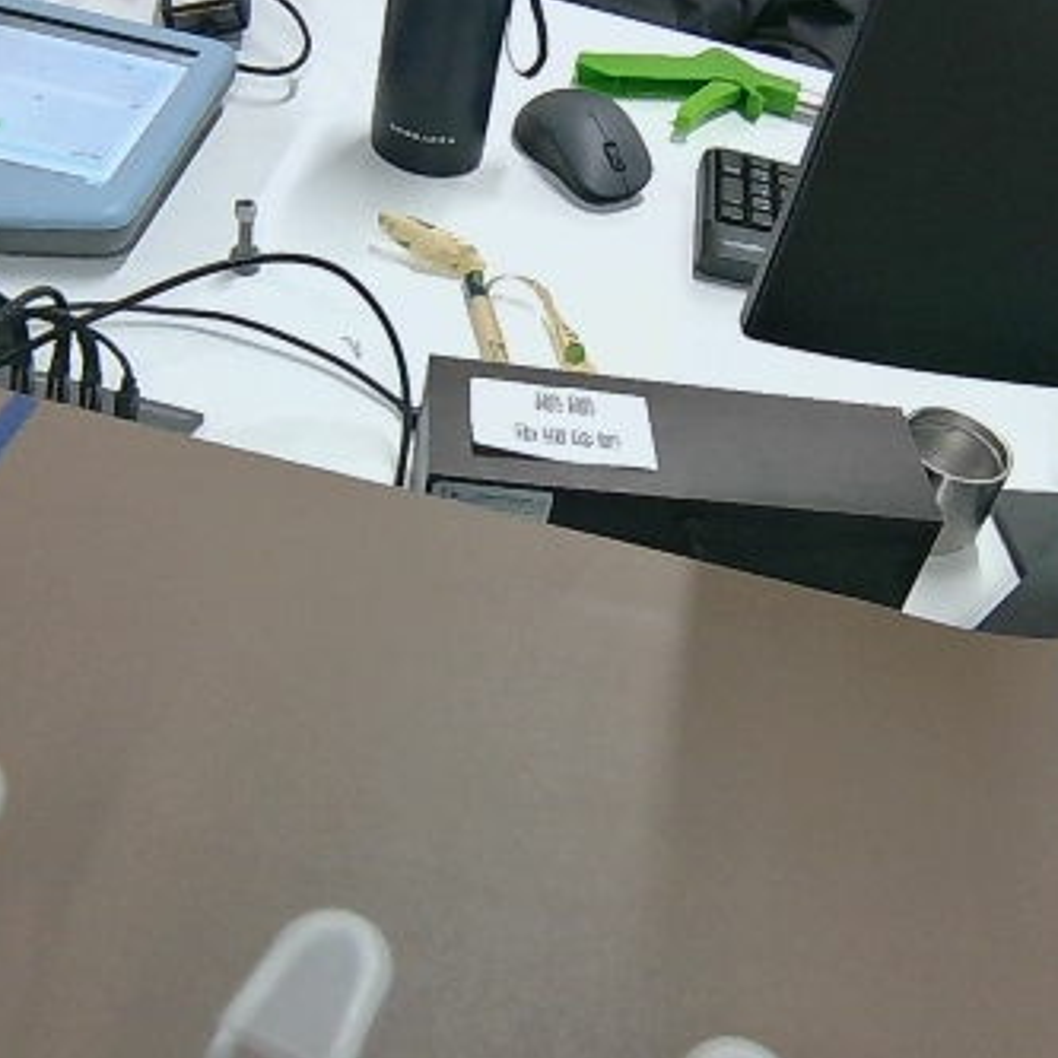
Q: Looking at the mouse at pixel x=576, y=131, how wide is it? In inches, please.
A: 2.5 inches
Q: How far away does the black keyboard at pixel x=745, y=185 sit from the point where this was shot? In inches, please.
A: 36.7 inches
